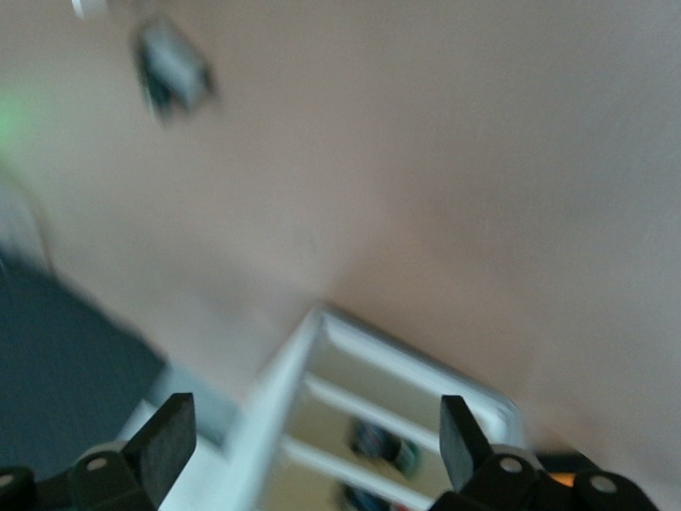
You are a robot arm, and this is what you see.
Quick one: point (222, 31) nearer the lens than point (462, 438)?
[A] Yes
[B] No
B
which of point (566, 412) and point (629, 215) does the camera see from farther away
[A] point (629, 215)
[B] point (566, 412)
B
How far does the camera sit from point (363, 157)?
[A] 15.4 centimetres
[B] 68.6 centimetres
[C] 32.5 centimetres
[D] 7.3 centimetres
C
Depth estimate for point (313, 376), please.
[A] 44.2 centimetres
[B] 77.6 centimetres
A
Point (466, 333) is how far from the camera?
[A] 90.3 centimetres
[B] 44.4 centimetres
B
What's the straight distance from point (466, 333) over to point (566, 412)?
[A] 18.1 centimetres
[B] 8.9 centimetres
A
